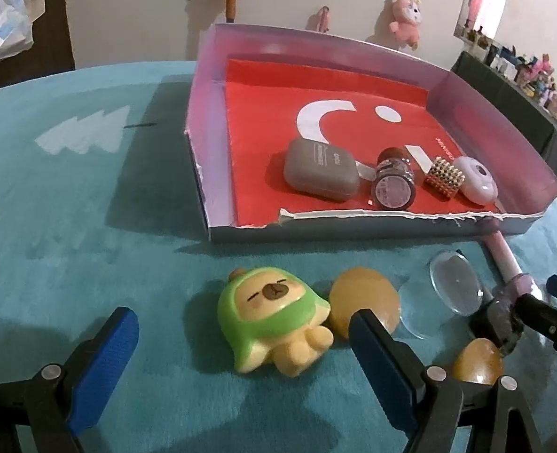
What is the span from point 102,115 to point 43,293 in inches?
7.15

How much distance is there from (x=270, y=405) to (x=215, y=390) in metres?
0.024

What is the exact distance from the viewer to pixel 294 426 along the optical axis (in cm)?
10.2

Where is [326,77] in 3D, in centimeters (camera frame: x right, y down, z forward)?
(5.7, -16.3, 28.8)

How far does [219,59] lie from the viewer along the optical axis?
0.857 ft

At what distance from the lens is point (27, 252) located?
0.406 feet

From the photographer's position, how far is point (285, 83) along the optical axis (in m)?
0.285

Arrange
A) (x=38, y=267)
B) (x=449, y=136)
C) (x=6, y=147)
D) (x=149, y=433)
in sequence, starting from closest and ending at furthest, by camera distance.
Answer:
(x=149, y=433) → (x=38, y=267) → (x=6, y=147) → (x=449, y=136)

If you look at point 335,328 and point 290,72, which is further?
point 290,72

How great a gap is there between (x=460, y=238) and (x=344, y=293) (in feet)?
0.423

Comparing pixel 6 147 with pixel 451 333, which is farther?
pixel 6 147

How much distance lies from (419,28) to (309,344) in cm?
147.2

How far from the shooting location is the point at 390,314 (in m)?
0.128

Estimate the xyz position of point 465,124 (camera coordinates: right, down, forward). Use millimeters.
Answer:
(243, -129, 300)

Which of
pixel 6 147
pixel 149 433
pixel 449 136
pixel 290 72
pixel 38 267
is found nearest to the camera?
pixel 149 433

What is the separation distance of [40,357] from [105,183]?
11.9 centimetres

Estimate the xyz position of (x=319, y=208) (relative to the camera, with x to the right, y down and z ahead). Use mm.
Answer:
(26, -11, 179)

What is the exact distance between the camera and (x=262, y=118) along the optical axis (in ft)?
0.792

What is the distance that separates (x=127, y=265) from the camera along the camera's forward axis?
0.443 feet

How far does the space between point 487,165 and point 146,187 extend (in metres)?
0.352

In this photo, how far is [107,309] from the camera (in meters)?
0.118

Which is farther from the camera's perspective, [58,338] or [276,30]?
[276,30]

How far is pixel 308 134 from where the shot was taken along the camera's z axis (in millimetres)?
238
